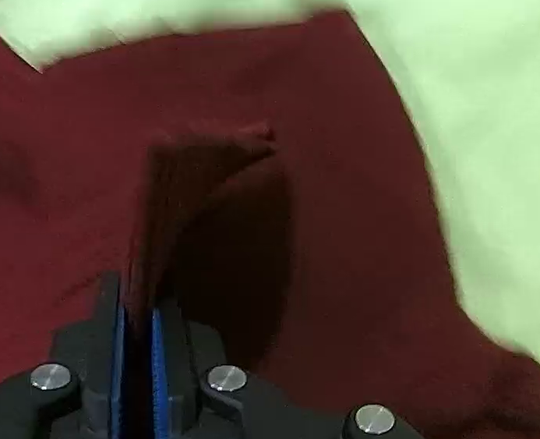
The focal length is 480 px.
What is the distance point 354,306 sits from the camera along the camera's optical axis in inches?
5.60

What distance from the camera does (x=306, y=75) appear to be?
0.184m

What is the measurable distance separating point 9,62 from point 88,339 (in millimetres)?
244

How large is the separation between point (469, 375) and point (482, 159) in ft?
0.244

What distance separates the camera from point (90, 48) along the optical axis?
23.4 centimetres

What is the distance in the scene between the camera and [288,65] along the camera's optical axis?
0.188 metres

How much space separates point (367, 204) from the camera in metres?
0.153

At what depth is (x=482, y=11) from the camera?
18.3cm

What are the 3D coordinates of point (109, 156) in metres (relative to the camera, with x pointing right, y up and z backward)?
(-0.074, 0.029, -0.211)

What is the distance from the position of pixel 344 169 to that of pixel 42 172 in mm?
151

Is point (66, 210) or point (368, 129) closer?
point (368, 129)

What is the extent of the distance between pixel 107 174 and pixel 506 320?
0.175m

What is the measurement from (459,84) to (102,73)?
172 mm

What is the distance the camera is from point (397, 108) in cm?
16.9

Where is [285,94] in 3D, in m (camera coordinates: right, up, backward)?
(0.007, 0.048, -0.185)

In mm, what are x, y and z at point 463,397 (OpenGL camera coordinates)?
(57, -49, -120)

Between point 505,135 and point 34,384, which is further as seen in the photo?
point 505,135

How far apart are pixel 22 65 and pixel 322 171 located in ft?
0.672

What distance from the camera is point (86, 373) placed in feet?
0.253

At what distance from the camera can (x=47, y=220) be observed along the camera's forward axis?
0.210 meters

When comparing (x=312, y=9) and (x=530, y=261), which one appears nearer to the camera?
(x=530, y=261)

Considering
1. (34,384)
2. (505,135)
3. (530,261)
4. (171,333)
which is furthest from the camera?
(505,135)

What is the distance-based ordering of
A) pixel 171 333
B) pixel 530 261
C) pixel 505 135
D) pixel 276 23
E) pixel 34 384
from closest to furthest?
1. pixel 34 384
2. pixel 171 333
3. pixel 530 261
4. pixel 505 135
5. pixel 276 23
